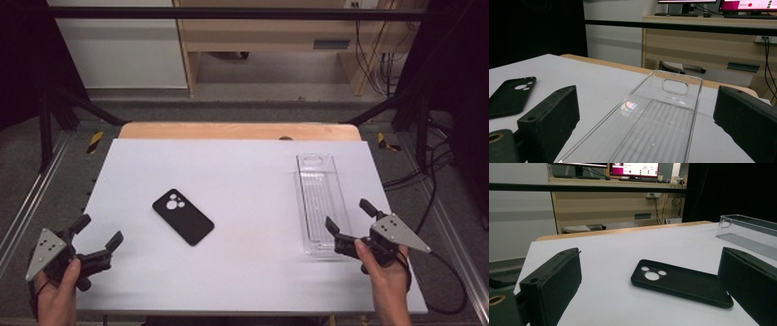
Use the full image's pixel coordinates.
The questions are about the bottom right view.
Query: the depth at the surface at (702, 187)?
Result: 144.3 cm.
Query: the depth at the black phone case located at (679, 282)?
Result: 27.2 cm.
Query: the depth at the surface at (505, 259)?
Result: 127.8 cm.
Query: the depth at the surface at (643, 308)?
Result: 21.6 cm.
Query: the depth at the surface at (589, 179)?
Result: 144.9 cm.
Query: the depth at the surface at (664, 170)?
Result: 278.8 cm.
